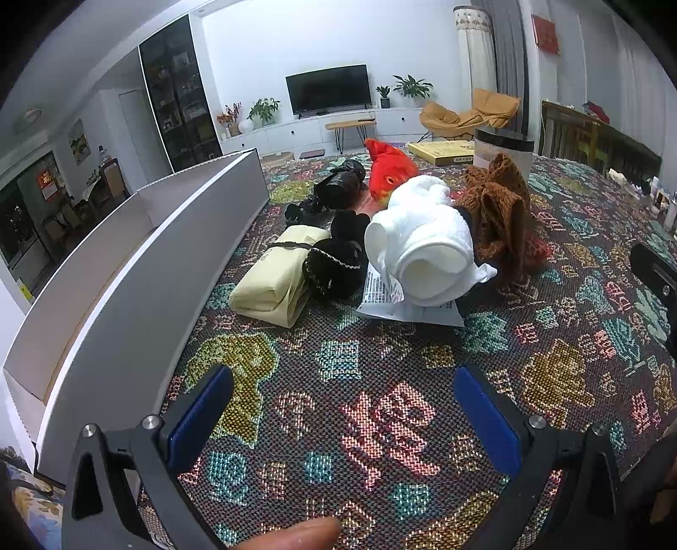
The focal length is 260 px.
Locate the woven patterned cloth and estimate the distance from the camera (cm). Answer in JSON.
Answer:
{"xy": [381, 423], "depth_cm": 15.3}

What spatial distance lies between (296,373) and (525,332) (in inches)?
7.60

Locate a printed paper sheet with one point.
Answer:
(381, 296)

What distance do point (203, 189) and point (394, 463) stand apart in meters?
0.311

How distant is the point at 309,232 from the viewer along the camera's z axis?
10.21 inches

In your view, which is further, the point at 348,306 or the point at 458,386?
the point at 348,306

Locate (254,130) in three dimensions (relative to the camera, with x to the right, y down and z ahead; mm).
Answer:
(-1008, -1862, 2480)

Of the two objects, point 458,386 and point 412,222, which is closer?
point 458,386

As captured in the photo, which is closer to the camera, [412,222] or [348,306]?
[412,222]

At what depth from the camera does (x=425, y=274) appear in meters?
0.157

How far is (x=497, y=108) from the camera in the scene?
1.529 meters

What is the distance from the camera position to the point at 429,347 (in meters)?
0.189

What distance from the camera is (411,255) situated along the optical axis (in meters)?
0.150

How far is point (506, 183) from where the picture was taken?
0.602ft

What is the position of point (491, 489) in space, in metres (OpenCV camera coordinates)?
(0.091, 0.121, 0.104)

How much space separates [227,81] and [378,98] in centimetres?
176.8

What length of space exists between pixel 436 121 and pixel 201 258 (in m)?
2.201

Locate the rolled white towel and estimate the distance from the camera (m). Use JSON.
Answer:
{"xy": [423, 249], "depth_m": 0.146}

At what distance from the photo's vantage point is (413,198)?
0.657 feet

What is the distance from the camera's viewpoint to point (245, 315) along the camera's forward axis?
229 mm
